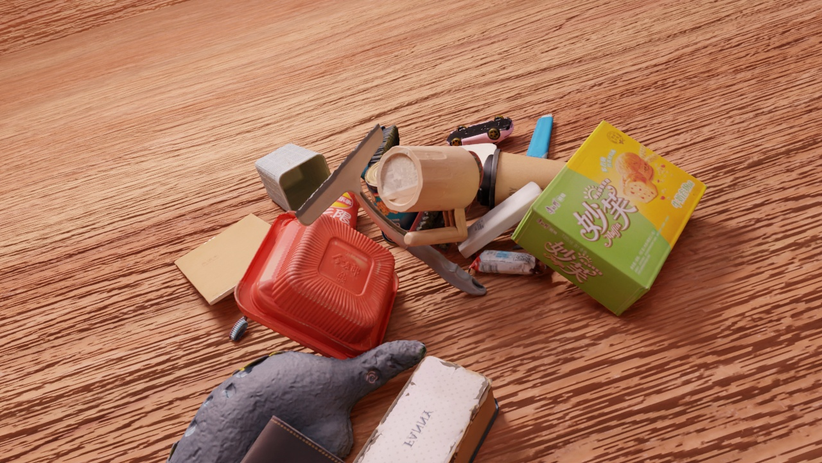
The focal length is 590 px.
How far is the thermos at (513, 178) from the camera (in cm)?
85.0
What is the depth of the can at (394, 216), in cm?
85.9
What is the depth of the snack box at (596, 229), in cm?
72.2
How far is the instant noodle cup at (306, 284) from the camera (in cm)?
70.0
